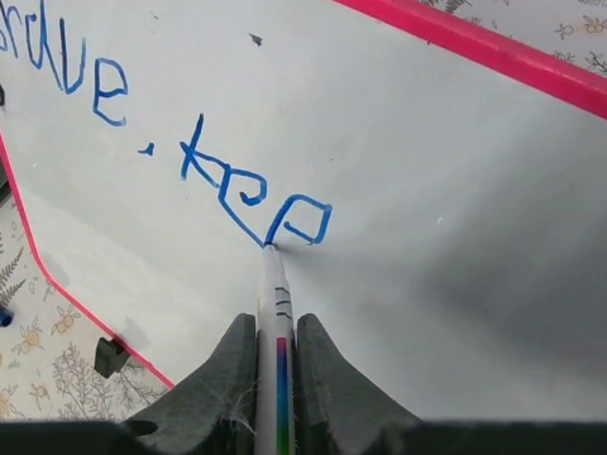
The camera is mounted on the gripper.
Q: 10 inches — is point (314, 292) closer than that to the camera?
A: Yes.
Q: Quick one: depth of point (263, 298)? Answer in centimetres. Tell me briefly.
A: The distance from the camera to point (263, 298) is 15.4 centimetres.
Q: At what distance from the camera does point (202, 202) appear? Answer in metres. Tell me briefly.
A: Point (202, 202) sits 0.215 metres from the camera.
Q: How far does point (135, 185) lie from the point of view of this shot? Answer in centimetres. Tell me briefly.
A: The depth of point (135, 185) is 24.2 centimetres.
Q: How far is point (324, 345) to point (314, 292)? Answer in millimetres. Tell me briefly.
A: The distance separating point (324, 345) and point (314, 292) is roughly 83 millimetres.
